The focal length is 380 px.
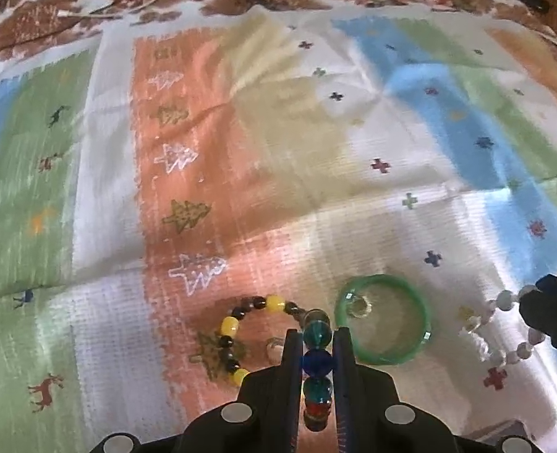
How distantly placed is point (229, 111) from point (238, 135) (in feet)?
0.14

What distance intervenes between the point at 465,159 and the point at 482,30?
0.45 m

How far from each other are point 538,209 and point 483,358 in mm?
197

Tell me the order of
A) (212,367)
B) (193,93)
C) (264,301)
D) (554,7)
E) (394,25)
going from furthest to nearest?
(554,7) → (394,25) → (193,93) → (264,301) → (212,367)

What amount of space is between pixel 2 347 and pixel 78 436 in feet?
0.33

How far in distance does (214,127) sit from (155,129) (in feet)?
0.21

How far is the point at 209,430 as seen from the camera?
0.07 metres

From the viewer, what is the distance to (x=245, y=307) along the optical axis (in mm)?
276

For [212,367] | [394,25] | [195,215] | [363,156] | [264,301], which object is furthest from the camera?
[394,25]

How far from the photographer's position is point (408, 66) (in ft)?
1.58

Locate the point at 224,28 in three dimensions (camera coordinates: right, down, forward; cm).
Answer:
(-8.6, -29.8, 51.4)

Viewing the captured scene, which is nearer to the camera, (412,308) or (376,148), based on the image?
(412,308)

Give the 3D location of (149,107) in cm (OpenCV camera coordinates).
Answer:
(-14.6, -13.4, 39.8)

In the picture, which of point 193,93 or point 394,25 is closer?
point 193,93

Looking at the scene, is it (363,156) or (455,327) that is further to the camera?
(363,156)

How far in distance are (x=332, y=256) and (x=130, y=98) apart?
0.30 metres

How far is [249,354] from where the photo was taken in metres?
0.26

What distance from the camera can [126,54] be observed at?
464mm

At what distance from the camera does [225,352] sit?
255mm

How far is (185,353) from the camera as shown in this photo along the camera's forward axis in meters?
0.25

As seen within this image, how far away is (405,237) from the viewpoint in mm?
315

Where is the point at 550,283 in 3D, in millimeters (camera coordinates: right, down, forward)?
(120, 24, 136)

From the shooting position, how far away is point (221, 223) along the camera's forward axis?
1.043ft
